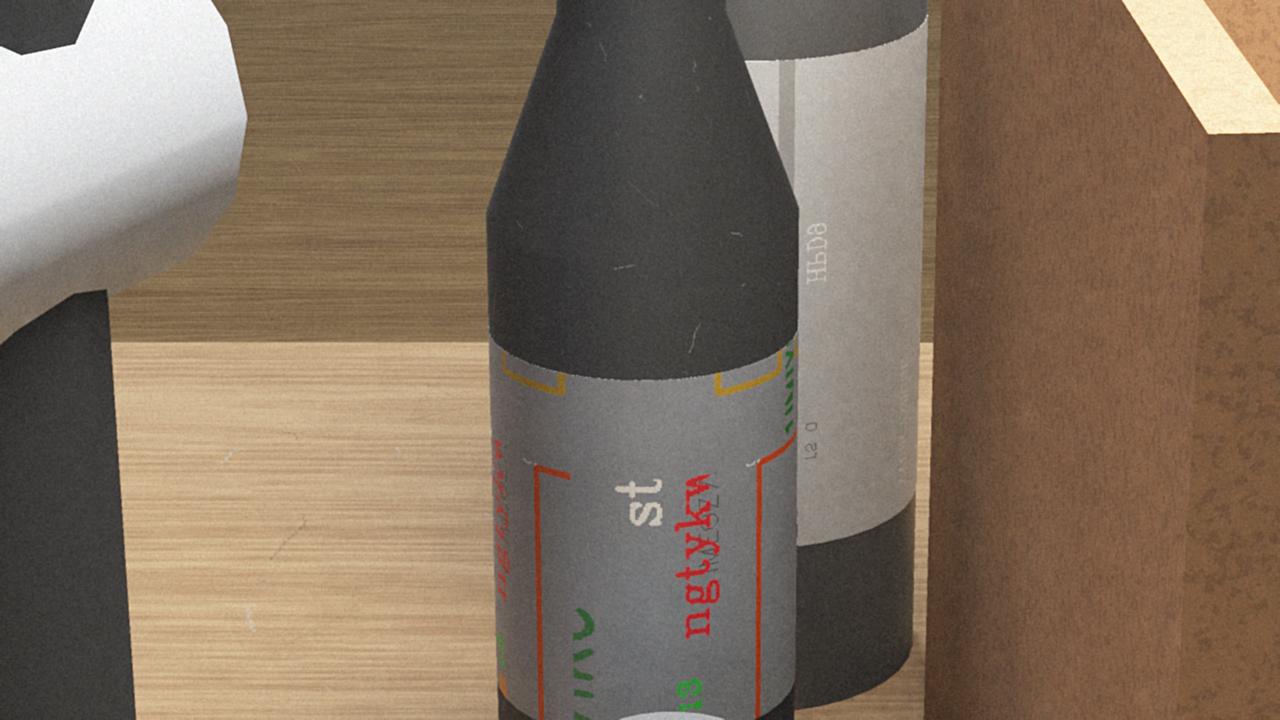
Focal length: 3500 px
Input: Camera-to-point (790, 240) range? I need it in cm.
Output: Approximately 65.9 cm.
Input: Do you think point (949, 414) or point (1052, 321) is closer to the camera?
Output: Point (1052, 321).
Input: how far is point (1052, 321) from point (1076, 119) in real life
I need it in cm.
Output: Approximately 4.2 cm.
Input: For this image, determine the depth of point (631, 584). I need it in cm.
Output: Approximately 66.4 cm.
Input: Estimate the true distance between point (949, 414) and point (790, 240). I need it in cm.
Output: Approximately 6.8 cm.
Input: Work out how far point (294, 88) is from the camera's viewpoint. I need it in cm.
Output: Approximately 389.0 cm.
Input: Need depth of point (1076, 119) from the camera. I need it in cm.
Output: Approximately 54.4 cm.
